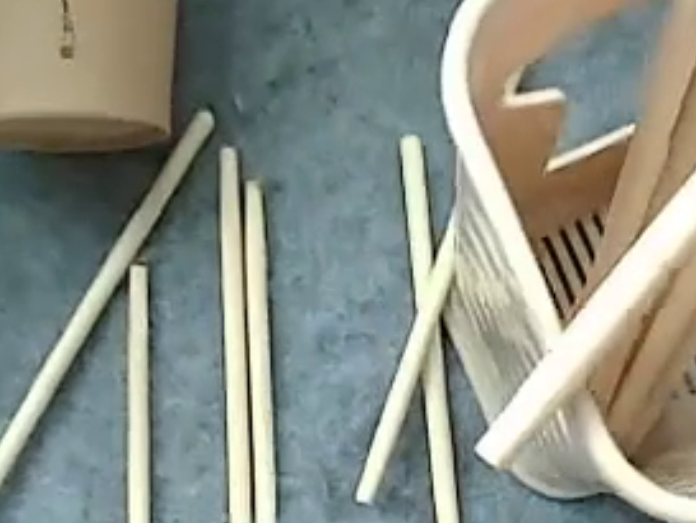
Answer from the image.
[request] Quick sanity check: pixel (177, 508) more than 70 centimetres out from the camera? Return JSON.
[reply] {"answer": false}
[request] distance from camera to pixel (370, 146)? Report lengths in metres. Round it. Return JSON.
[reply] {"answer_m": 0.31}
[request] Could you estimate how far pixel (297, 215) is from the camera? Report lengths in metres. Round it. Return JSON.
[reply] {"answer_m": 0.31}
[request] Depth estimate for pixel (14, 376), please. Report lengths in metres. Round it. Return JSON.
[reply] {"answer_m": 0.31}
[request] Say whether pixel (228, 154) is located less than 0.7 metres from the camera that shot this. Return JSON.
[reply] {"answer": true}
